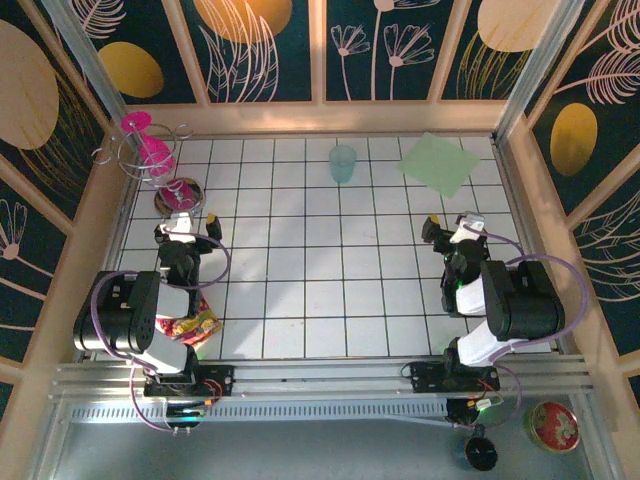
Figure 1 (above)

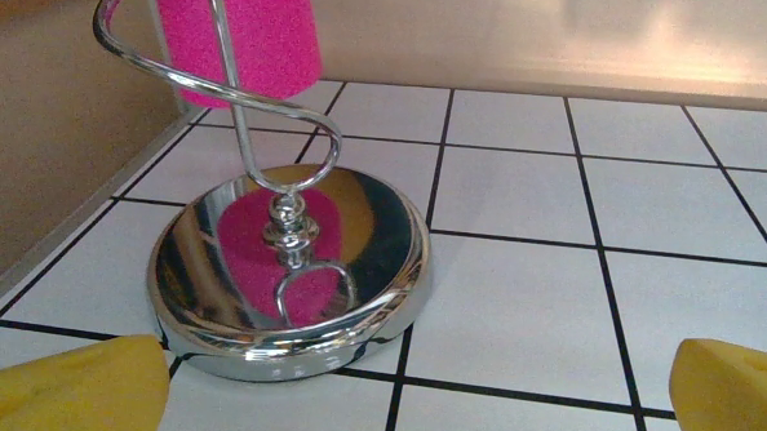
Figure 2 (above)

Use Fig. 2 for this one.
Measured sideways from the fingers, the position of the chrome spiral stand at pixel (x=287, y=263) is 63 mm to the left.
